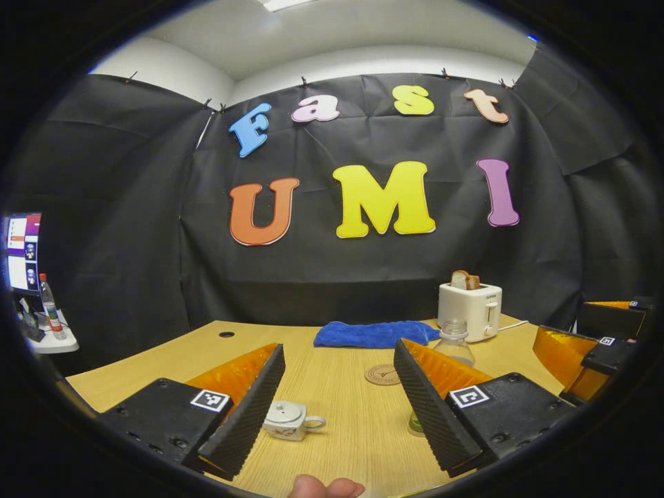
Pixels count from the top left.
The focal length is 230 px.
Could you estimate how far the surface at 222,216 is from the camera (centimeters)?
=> Approx. 89.8 centimeters
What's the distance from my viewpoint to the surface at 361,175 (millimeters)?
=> Approx. 782 millimeters
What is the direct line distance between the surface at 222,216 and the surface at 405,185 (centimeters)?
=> Approx. 77.9 centimeters
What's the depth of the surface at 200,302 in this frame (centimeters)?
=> Approx. 88.3 centimeters
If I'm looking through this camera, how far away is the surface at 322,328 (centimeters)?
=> Approx. 68.9 centimeters
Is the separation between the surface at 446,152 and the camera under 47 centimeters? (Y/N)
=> N
